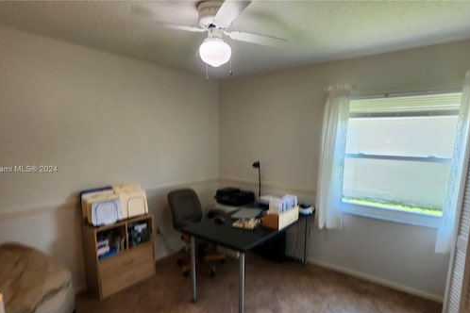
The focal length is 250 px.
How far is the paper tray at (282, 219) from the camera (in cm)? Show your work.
Opposite edges: (261, 224), (299, 215)
True span ~ 37.0 cm
Apparent span = sqrt((299 - 261)**2 + (224 - 215)**2) = 39 px
Distance from the camera = focal length * true span / apparent span = 250 * 37.0 / 39 = 237.2 cm
